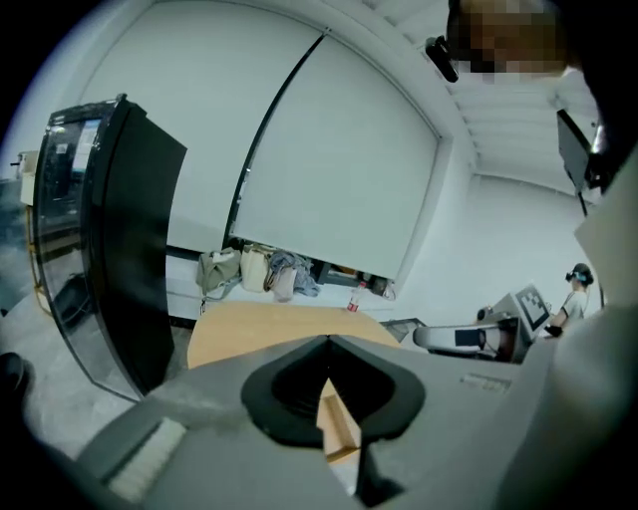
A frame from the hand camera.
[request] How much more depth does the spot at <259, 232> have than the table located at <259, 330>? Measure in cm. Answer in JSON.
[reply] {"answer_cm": 49.6}
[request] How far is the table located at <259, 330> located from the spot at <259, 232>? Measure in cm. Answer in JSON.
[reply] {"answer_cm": 70.9}
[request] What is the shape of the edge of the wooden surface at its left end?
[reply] Rounded
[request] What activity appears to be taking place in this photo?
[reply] Operating or testing a gripper device
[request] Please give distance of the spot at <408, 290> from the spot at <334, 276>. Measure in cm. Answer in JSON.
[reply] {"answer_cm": 90.8}
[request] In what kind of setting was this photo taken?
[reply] The photo was taken in an indoor room with white walls and large pale panels.
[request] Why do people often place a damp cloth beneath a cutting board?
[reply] A damp cloth helps to keep the board from sliding while food is being cut.
